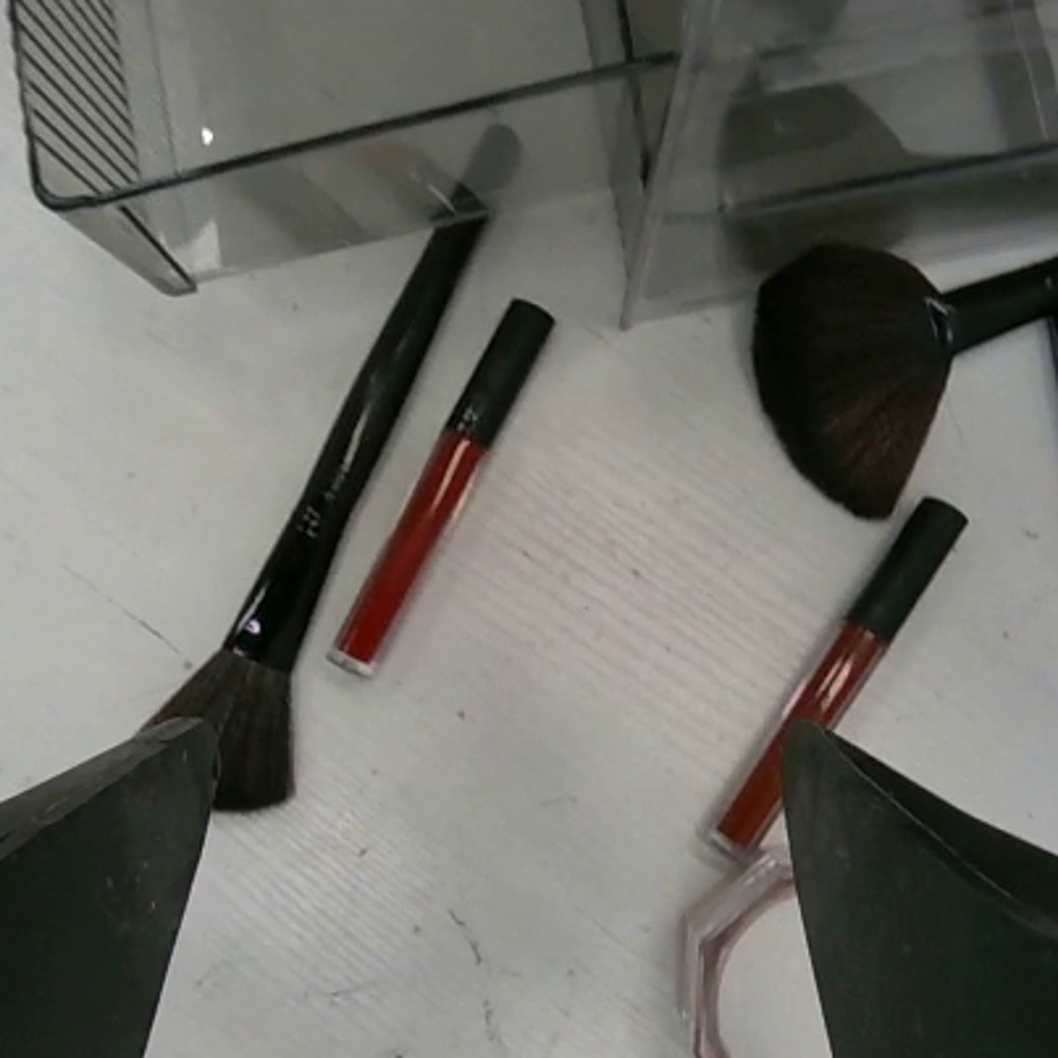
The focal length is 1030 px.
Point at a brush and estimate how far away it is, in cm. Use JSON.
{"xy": [857, 332], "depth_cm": 25.7}
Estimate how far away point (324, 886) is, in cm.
26.7
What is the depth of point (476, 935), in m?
0.266
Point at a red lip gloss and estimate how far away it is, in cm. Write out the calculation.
Pixel: (476, 421)
Edge pixels: (348, 671), (534, 309)
Size in the image = sqrt((534 - 348)^2 + (671 - 309)^2) = 407 px
Physical size: about 10.3 cm
Distance from the camera = focal length * physical size / size in the image = 1030 * 10.3 / 407 = 26.1 cm
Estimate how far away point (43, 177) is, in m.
0.174
